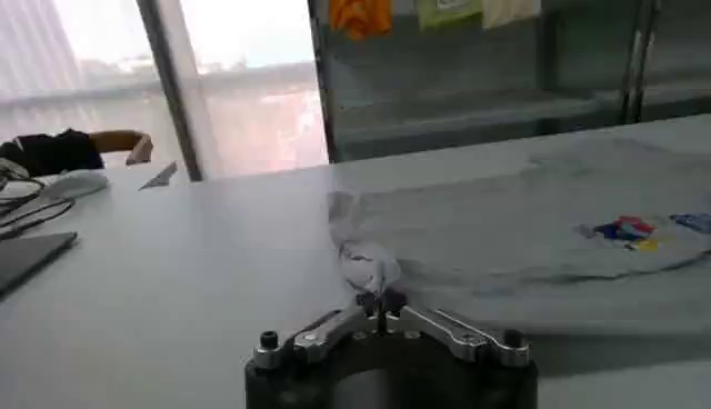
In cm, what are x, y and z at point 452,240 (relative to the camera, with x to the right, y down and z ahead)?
(10.0, 3.3, 38.3)

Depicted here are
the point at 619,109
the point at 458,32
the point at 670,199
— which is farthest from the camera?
the point at 458,32

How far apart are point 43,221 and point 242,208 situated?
322 millimetres

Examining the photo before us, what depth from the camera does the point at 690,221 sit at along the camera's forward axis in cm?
36.9

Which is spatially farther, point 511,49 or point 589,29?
point 511,49

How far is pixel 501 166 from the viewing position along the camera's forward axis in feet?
1.887

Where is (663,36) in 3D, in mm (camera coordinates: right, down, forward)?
(1295, -729, 1537)

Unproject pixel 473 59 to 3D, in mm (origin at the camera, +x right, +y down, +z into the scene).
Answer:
(483, -617, 1504)

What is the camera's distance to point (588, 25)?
1256 millimetres

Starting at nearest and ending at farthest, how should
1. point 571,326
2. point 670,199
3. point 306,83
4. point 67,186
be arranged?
point 571,326, point 670,199, point 67,186, point 306,83

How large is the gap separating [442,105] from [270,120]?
819 mm

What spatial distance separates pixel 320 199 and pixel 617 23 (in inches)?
47.16

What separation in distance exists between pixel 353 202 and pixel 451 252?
168mm

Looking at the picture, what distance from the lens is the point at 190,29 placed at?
159.2cm

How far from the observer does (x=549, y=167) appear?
1.760 ft

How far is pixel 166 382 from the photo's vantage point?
251 millimetres

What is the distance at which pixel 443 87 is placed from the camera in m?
1.540

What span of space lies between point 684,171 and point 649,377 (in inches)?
15.68

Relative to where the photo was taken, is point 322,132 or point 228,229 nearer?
point 228,229

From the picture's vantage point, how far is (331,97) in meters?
1.512

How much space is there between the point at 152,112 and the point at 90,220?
1.408m

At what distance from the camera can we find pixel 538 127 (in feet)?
5.197

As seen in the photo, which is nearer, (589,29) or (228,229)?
(228,229)
